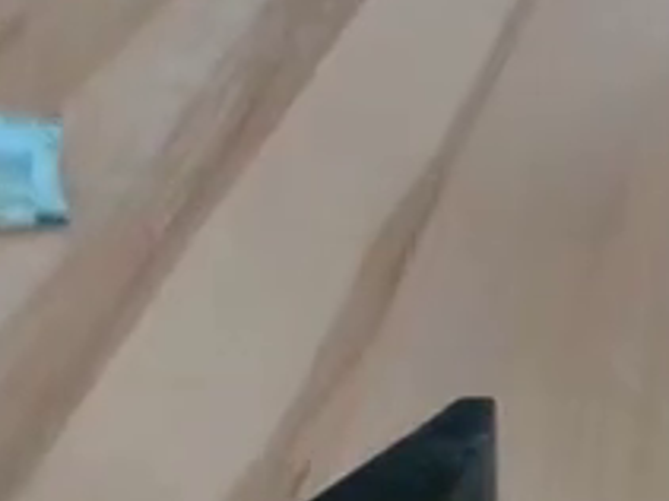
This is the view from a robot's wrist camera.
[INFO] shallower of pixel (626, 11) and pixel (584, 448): Pixel (584, 448).
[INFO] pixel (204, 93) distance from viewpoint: 283mm.
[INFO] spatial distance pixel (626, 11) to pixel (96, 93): 172mm.
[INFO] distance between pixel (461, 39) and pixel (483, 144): 44mm.
